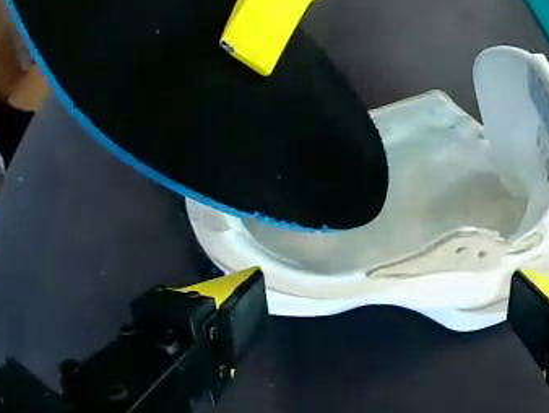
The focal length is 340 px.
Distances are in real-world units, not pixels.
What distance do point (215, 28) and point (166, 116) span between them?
0.04m

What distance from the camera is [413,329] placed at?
20.5 centimetres

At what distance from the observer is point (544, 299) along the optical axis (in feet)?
0.23

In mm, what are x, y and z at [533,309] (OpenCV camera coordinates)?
(72, 35, 76)

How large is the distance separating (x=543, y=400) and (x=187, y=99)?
11.07 inches

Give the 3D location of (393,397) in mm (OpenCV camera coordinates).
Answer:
(64, 126, 188)

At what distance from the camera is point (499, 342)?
19.1 cm

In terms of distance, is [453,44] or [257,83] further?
[453,44]

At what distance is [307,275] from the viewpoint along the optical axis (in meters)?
0.14

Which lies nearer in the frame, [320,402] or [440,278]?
[440,278]

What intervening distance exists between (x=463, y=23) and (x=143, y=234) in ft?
1.42

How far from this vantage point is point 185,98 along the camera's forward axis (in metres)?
0.09

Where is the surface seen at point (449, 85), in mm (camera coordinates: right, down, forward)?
(171, -121, 293)

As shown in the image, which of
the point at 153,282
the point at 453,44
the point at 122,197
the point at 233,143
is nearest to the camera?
the point at 233,143

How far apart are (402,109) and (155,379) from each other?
153 mm

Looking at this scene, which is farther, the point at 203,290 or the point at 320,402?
the point at 320,402

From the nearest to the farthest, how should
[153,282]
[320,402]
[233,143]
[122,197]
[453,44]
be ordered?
[233,143] < [320,402] < [153,282] < [122,197] < [453,44]

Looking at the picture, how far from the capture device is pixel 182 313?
7.9 centimetres

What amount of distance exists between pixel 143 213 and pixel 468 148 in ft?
0.76

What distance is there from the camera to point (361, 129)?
14.3cm

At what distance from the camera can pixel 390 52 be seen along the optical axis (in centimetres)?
31.7

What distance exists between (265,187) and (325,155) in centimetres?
3.4

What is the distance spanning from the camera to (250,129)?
103 millimetres
